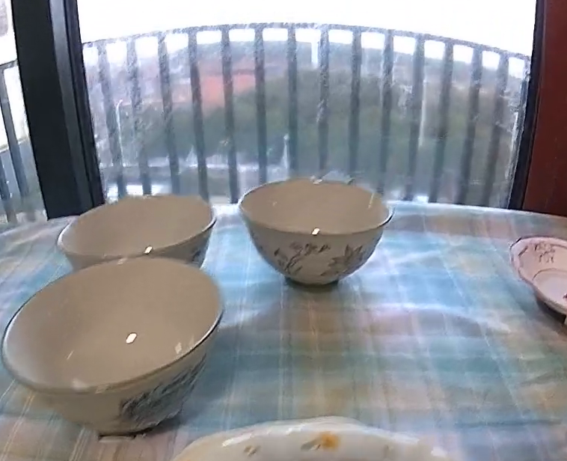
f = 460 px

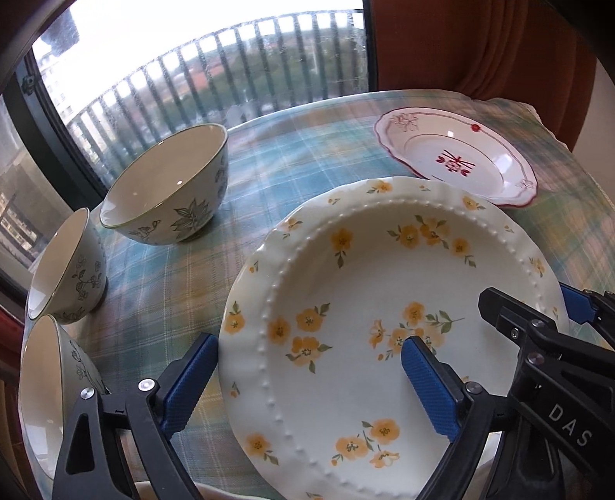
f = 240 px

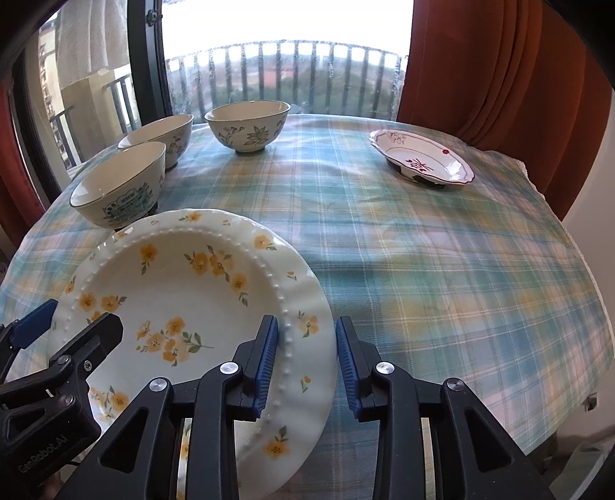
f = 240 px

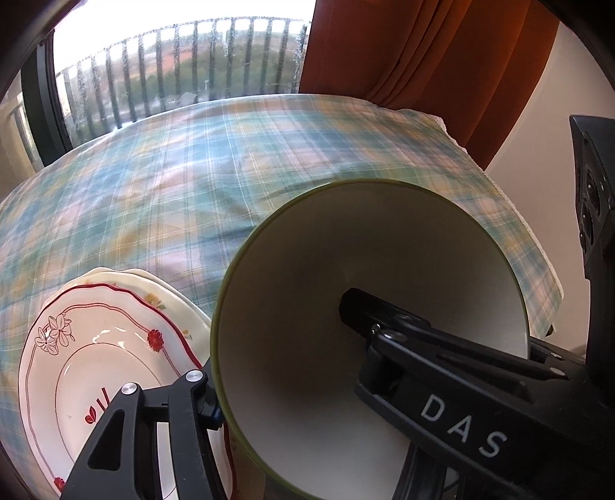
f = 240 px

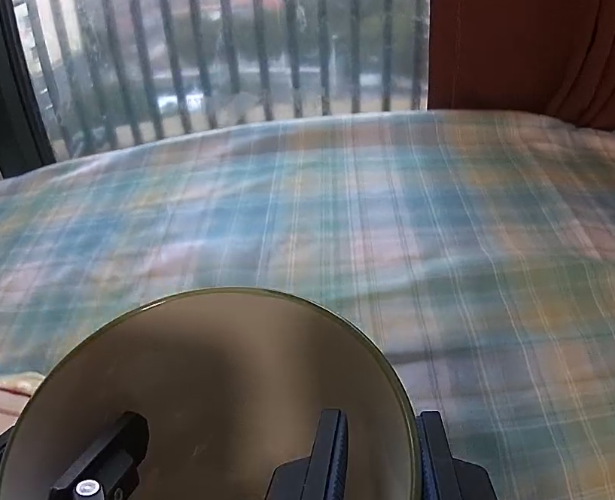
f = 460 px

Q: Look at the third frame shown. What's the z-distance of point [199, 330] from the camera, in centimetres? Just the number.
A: 14.0
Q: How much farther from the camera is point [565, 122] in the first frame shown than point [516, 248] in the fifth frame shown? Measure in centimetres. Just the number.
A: 18.9
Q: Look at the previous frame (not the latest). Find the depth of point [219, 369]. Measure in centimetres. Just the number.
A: 6.6
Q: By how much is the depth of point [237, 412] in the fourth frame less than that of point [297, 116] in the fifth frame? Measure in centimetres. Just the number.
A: 66.3
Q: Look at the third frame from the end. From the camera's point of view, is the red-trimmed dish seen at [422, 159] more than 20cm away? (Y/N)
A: Y
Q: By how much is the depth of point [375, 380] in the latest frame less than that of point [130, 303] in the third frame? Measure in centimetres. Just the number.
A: 2.1
